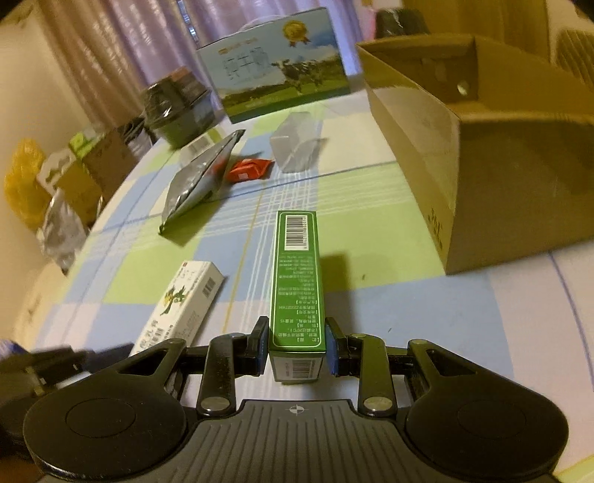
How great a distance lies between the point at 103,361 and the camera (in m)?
0.178

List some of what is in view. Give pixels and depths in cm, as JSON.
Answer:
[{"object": "green box", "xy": [297, 275], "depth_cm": 14.5}]

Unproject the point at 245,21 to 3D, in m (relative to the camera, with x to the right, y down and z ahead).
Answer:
(-0.257, -1.201, 1.017)

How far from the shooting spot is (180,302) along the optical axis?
229 millimetres

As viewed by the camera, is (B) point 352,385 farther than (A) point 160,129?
No

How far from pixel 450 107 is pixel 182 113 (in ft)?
1.733

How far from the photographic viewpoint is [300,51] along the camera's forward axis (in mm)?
427

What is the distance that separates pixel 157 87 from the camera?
45.9 centimetres

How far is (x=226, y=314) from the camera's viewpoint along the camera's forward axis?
0.240 meters

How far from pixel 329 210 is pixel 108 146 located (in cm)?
132.2

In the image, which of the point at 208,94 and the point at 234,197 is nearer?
the point at 234,197

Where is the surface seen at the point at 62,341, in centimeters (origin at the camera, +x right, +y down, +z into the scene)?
(-34.2, 12.3, 28.8)

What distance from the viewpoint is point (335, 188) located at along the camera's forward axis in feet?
1.016

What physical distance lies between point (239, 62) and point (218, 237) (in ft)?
1.275

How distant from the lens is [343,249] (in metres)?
0.249

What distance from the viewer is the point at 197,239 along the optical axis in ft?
1.076

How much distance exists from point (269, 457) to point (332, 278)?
0.637 ft

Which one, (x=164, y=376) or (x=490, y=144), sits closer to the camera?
(x=164, y=376)
